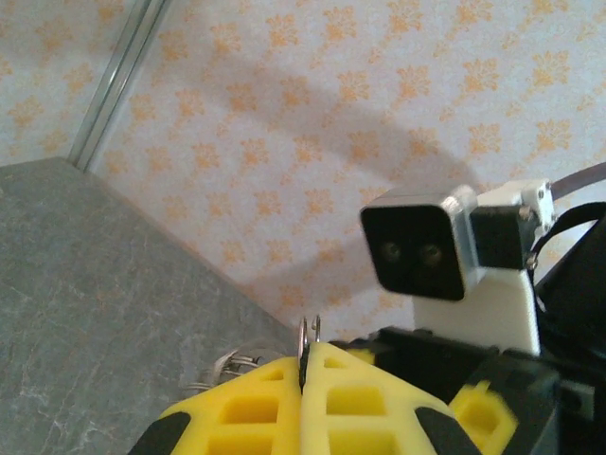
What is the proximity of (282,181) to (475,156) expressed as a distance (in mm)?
320

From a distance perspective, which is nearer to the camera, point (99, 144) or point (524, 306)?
point (524, 306)

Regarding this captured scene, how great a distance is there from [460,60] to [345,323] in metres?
0.494

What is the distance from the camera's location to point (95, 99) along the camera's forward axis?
0.651m

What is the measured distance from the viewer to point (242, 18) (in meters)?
0.591

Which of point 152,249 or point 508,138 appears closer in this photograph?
point 508,138

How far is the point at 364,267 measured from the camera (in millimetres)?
684

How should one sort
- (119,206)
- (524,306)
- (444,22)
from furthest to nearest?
1. (119,206)
2. (444,22)
3. (524,306)

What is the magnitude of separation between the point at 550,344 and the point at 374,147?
47.4 centimetres

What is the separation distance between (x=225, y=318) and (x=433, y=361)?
504mm

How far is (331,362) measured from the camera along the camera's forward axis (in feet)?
0.269

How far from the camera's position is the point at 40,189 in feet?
1.912

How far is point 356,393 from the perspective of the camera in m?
0.071

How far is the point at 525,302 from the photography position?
15.5 cm

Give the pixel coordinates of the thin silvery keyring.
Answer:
[310, 330]

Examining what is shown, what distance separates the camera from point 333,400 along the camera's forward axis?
0.231ft

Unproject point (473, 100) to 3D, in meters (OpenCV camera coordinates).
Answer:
(0.268, -0.194, 0.564)

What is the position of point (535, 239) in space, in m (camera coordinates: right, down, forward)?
(0.098, 0.005, 0.153)
